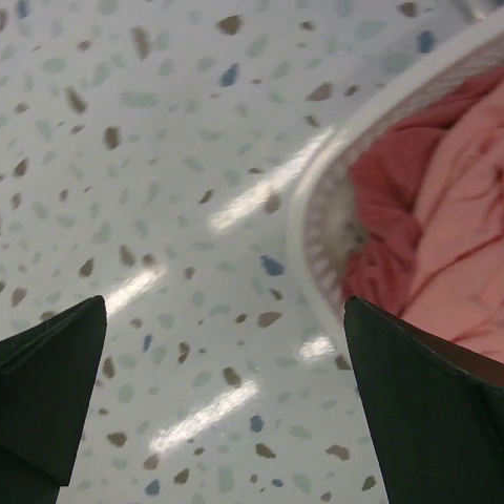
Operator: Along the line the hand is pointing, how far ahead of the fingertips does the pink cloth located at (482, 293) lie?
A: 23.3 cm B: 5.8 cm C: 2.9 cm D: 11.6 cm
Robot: B
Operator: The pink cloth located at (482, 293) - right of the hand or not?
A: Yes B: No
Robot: A
